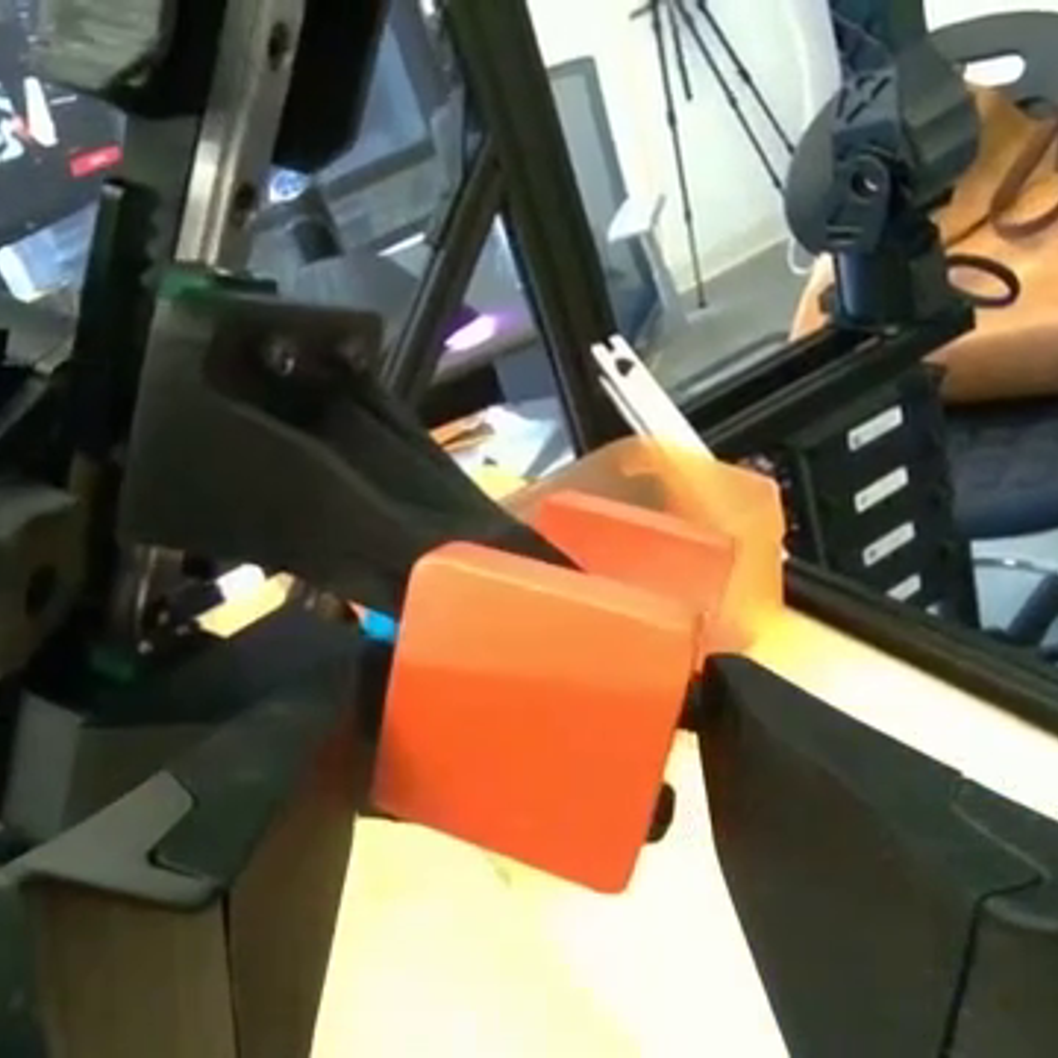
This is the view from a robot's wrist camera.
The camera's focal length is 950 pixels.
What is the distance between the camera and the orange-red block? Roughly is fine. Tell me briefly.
The orange-red block has a depth from the camera of 0.10 meters.

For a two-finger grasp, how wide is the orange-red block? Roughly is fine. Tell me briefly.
To fit around the orange-red block, the fingers should spread 0.03 meters.

